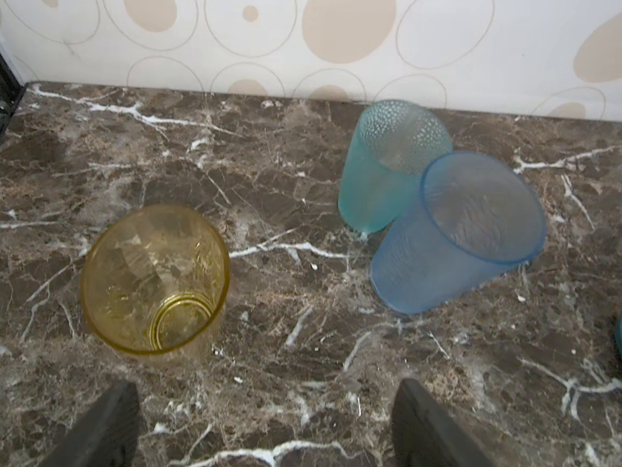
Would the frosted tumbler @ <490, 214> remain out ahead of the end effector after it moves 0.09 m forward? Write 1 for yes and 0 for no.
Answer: 1
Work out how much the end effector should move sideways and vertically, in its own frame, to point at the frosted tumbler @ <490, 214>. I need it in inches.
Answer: right by 6.8 in, then down by 1.8 in
